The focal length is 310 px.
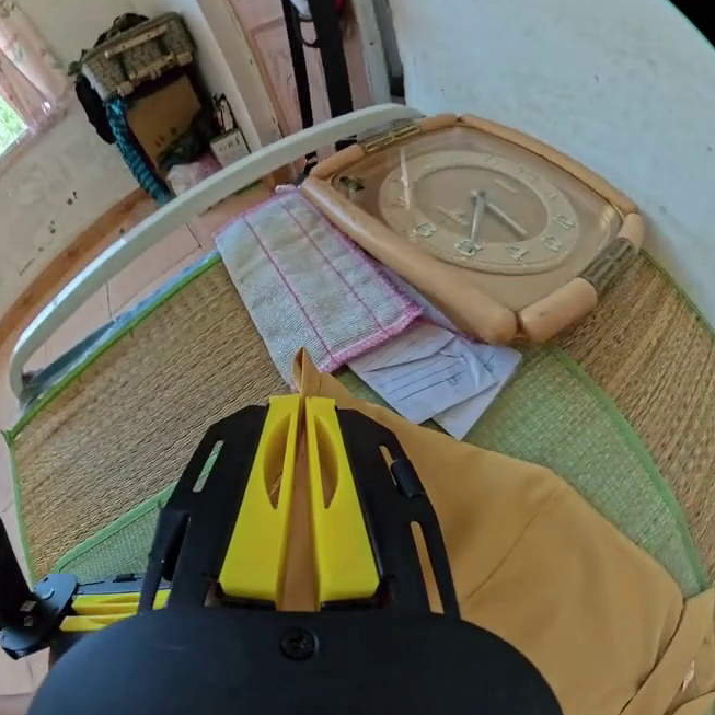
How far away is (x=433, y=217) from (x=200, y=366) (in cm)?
31.3

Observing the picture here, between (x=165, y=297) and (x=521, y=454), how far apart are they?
452mm

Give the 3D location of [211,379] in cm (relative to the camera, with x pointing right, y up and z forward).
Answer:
(-15.3, -2.0, 30.1)

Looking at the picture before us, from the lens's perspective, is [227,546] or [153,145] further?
[153,145]

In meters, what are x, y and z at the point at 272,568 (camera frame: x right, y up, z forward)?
(-0.017, -0.045, 0.053)

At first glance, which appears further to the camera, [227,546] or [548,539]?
[548,539]

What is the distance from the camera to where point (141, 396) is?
11.77 inches

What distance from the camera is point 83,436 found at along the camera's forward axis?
28.0cm

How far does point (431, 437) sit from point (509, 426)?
2.96 inches

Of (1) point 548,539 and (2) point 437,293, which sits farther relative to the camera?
(2) point 437,293

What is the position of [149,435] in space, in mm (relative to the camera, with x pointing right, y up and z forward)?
(-225, -80, 276)

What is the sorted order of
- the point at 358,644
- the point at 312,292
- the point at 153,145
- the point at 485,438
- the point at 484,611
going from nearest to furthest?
the point at 358,644 → the point at 484,611 → the point at 485,438 → the point at 312,292 → the point at 153,145

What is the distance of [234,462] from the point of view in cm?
7.8

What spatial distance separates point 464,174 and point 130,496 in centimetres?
56.9

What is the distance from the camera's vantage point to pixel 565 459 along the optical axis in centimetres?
23.3

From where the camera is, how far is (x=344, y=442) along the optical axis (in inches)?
3.62

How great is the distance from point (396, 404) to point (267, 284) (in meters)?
0.198

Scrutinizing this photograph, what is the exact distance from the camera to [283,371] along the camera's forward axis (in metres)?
0.290

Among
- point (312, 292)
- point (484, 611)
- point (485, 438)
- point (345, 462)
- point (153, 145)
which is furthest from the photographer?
point (153, 145)

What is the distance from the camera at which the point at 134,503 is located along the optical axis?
0.239 meters

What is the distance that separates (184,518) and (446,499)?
20.3 centimetres

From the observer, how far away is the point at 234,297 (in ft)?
1.146

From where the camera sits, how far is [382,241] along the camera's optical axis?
0.298 m
